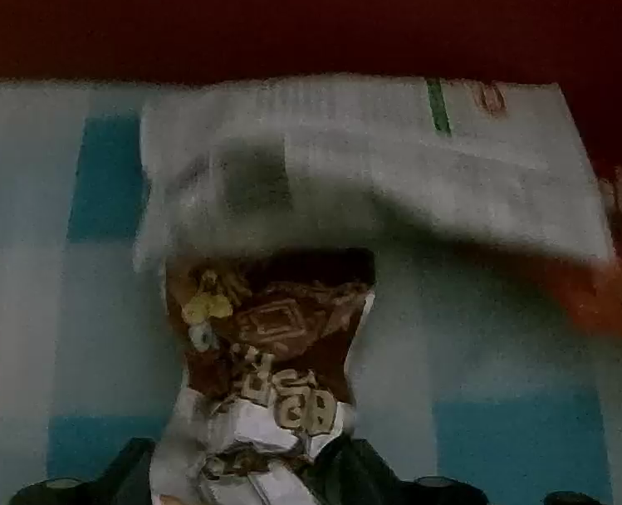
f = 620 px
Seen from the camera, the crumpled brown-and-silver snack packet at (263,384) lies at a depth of 13.7 cm.
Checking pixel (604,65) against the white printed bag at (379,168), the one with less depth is the white printed bag at (379,168).
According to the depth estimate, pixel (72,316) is 17.8 cm from the camera.
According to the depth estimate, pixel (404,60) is 20.4 cm from the camera.
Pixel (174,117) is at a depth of 18.9 cm.
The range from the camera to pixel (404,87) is 18.9 cm.
